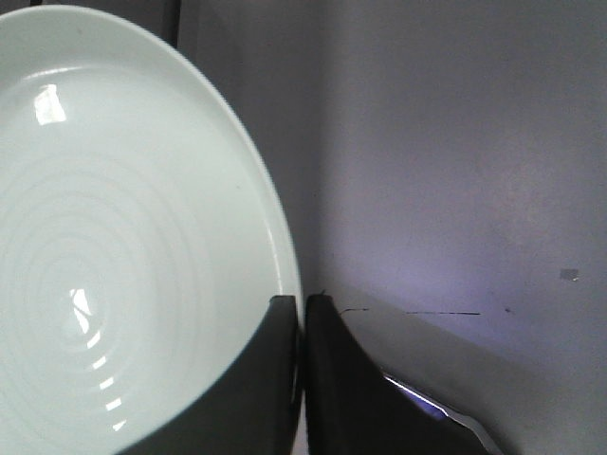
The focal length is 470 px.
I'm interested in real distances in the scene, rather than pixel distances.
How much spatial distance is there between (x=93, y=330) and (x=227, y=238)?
5.8cm

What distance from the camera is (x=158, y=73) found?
0.149 meters

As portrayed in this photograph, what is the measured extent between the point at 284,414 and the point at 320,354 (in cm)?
2.1

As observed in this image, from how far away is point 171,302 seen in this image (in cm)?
15.0

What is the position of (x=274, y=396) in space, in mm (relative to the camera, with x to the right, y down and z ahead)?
(-4, 29, 72)

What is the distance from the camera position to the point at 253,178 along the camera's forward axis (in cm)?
14.0

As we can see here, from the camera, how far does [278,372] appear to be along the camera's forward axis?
3.15 inches

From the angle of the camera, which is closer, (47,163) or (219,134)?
(219,134)

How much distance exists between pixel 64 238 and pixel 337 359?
0.386 feet

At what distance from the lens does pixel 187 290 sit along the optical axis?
149mm

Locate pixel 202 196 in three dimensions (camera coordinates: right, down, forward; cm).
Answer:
(-3.1, -0.5, 14.8)

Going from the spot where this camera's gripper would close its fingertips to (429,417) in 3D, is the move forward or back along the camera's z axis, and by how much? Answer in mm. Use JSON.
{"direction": "back", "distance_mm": 52}

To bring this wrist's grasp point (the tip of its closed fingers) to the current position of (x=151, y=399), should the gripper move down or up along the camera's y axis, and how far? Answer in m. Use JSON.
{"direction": "down", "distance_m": 0.030}

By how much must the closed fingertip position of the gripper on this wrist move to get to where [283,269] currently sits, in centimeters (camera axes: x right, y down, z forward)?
(-0.6, -1.3, 1.3)

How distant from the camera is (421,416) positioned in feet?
0.224

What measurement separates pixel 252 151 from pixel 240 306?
0.048 meters

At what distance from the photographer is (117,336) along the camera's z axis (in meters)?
0.155

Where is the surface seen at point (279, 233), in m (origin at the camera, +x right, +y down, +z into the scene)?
(-0.007, 0.007, 0.137)

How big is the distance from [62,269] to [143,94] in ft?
0.217

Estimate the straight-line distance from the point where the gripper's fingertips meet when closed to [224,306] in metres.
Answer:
0.034

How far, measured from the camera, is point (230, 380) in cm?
7.7

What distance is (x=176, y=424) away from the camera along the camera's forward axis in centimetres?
6.4
